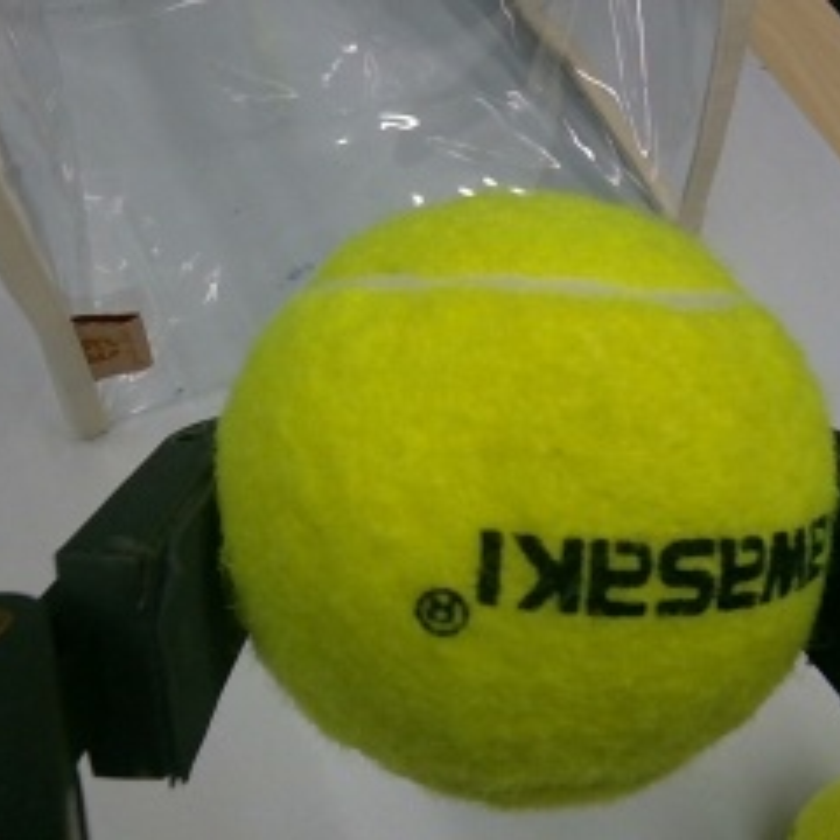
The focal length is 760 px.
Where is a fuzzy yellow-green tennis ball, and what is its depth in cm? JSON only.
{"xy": [530, 449], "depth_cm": 6.1}
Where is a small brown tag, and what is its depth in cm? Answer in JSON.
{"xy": [113, 334], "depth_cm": 21.1}
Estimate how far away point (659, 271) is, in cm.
6.9
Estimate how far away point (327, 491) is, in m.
0.06
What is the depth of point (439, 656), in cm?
6.2
